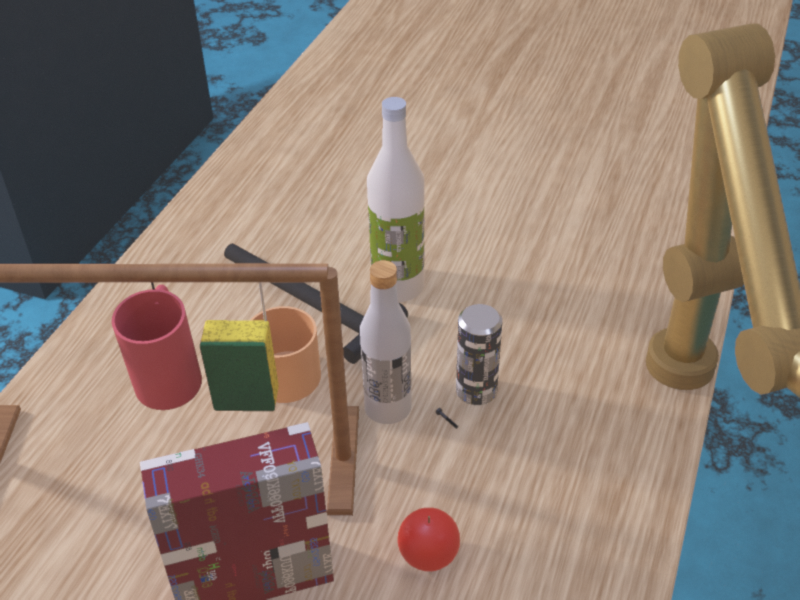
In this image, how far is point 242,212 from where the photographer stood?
5.180 ft

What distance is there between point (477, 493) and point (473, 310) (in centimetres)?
21.7

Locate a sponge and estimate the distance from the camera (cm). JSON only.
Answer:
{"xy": [239, 365], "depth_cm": 105.2}

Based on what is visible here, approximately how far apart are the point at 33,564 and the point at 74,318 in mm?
398

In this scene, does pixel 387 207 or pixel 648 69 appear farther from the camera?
pixel 648 69

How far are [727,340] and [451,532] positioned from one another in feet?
4.390

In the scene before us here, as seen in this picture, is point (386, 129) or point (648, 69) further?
point (648, 69)

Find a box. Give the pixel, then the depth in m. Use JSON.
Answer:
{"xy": [241, 517], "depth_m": 0.974}

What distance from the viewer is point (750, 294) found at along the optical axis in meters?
1.022

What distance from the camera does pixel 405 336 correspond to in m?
1.172

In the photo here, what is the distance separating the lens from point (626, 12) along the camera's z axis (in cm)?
204.5

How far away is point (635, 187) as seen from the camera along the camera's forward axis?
63.42 inches

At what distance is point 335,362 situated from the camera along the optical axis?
1085mm

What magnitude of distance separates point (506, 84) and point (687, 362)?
0.761 metres

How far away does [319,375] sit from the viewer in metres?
1.306

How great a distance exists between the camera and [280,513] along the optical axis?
988mm

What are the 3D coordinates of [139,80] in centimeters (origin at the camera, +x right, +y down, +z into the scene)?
(-64.9, -54.7, 250.6)

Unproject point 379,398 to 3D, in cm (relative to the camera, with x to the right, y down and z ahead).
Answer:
(-2.5, 12.0, 122.7)

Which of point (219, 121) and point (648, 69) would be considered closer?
point (648, 69)
